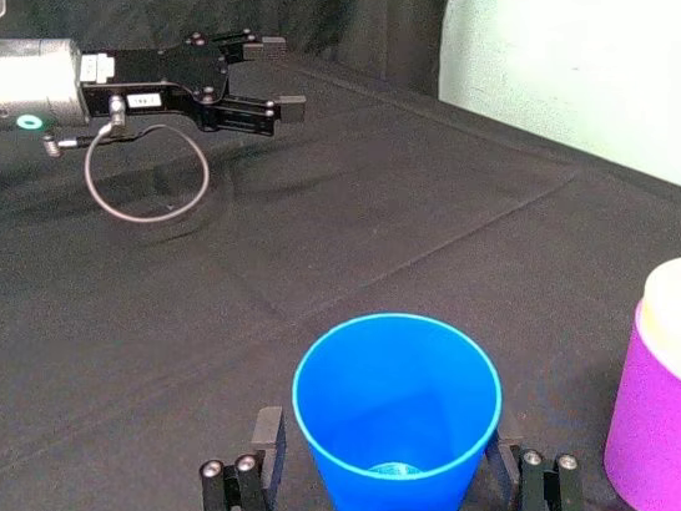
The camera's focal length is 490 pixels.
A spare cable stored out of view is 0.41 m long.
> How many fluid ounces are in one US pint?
16 fluid ounces
> Let me know the depth of the blue cup at (399,409). Answer in m. Number only.
0.199
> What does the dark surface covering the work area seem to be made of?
It seems to be made of fabric.
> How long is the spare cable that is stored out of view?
The spare cable is 0.41 m long.
> How far is the spot at (504,458) from where the picture was taken, in m? Number only.
0.152
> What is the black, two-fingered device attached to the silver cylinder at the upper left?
It is a robotic gripper.
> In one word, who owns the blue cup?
Unknown
> Estimate depth: the purple cup at (679,448). Answer in m. Number only.
0.159
